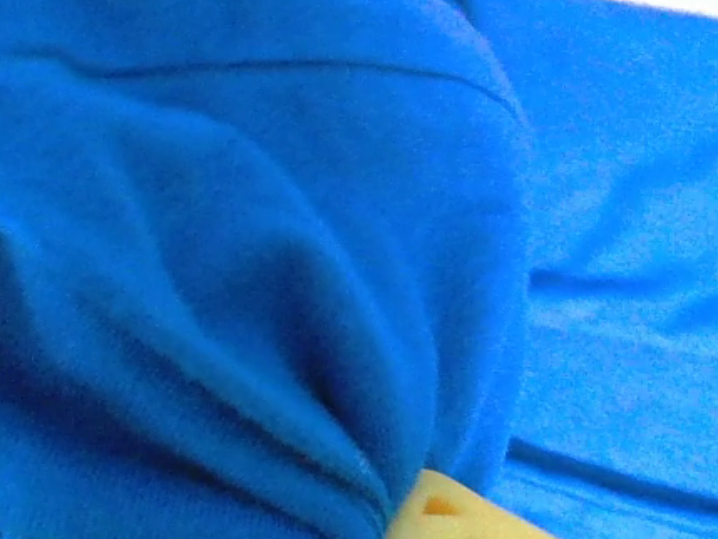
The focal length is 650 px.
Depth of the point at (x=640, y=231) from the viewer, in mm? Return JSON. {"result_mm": 201}
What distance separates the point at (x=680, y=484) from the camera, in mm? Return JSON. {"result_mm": 202}
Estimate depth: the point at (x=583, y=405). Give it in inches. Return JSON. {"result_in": 8.0}
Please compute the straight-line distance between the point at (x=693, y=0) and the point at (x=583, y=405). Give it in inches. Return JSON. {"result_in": 5.1}
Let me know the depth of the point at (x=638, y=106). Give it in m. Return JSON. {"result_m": 0.199}
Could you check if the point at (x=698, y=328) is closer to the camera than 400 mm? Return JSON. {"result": true}
